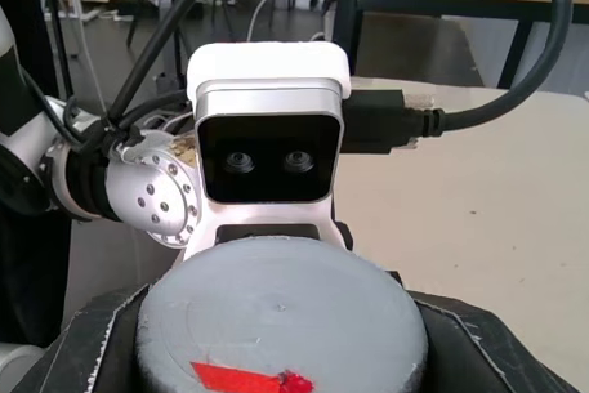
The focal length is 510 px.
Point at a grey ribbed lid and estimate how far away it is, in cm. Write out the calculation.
Pixel: (268, 306)
Edge pixels: (138, 354), (424, 354)
Apparent size = 424 − 138 = 286 px
Actual size ≈ 4.5 cm
Distance from the camera = focal length × actual size / apparent size = 510 × 4.5 / 286 = 8.0 cm
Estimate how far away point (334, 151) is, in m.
0.15
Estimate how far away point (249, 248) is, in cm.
10.5
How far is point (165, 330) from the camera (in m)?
0.08
